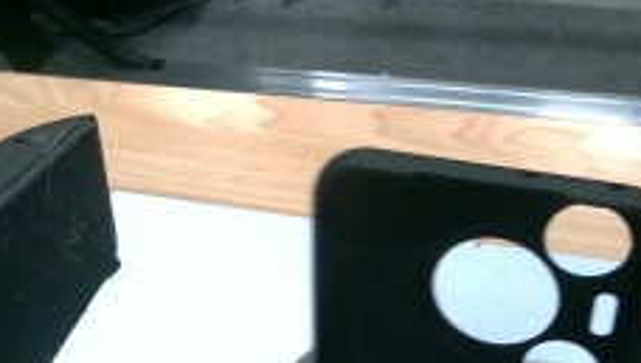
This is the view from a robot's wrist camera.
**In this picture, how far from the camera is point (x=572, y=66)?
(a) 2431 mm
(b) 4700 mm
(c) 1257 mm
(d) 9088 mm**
c

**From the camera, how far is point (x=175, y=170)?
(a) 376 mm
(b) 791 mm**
a

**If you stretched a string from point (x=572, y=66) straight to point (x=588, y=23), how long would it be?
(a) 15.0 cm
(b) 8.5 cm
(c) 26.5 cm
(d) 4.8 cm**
a

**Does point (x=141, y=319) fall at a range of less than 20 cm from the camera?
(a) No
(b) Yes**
a

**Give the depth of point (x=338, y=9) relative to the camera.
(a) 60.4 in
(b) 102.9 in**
a

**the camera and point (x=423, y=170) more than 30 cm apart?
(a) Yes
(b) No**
b

